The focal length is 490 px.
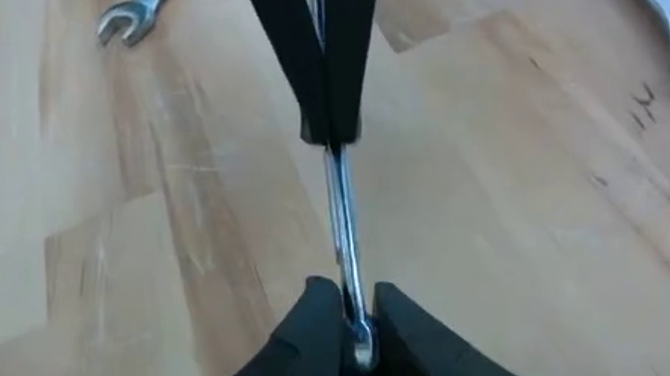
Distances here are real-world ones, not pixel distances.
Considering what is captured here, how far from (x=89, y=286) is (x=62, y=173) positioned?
0.05m

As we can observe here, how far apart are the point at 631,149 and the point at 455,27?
70 millimetres

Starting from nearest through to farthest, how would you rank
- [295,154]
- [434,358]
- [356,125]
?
[434,358], [356,125], [295,154]

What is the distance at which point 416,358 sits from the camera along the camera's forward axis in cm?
6.8

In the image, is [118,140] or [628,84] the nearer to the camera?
[628,84]

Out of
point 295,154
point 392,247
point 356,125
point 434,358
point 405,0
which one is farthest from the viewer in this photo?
point 405,0

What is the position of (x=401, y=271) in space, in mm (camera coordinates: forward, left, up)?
(131, -18, -23)

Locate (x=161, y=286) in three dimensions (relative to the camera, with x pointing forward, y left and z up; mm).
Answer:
(141, 52, -29)

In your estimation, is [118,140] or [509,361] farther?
[118,140]

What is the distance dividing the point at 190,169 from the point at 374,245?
0.225ft

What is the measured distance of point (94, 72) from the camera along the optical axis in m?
0.20

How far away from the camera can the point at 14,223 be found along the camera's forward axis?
0.540 feet

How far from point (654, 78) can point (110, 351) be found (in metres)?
0.18

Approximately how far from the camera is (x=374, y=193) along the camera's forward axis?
145mm

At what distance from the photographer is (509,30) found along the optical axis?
168 mm

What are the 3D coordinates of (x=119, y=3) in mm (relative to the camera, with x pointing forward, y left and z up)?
(212, 94, 80)

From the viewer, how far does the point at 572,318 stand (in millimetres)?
117

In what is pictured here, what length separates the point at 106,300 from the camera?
0.467 ft

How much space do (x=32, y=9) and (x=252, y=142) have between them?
152 mm

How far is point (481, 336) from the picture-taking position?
0.390 ft

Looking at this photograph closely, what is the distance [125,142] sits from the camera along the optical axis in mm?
174

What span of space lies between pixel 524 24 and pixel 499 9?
0.01 metres

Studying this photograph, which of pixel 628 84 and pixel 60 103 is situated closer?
pixel 628 84
